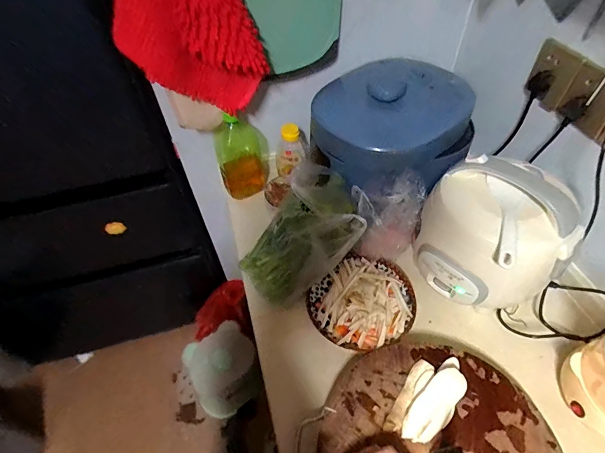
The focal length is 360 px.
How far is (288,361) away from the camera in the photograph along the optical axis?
2.013 ft

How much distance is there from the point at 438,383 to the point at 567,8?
609mm

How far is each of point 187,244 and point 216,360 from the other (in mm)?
428

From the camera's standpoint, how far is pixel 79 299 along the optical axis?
1294 millimetres

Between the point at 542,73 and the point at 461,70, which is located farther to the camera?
the point at 461,70

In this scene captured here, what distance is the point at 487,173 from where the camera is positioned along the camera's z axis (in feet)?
1.902

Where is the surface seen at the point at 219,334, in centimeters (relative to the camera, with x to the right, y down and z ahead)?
(-29.5, 38.6, 128.2)

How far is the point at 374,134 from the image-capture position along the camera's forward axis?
0.702m

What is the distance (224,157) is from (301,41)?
0.289 m

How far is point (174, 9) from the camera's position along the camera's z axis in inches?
21.91

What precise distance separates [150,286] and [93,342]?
0.436 metres

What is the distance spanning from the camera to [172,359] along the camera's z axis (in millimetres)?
1460

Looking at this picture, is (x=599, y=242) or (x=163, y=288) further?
(x=163, y=288)

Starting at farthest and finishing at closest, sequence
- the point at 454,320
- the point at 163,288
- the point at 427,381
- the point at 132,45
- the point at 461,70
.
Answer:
the point at 163,288, the point at 461,70, the point at 454,320, the point at 132,45, the point at 427,381

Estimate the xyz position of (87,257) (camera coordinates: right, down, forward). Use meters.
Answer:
(-0.677, 0.098, 1.135)

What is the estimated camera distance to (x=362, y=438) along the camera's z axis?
0.499 m

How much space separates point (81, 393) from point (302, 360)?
1.302m

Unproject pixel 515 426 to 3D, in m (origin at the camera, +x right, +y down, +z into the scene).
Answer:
(0.292, 0.275, 0.494)

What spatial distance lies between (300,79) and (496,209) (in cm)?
46.4

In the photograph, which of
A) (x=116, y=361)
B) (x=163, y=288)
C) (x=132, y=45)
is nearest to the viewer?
(x=132, y=45)

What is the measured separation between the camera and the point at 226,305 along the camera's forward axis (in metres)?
1.279

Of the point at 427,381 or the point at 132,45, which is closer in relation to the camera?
the point at 427,381

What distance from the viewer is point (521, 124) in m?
0.696
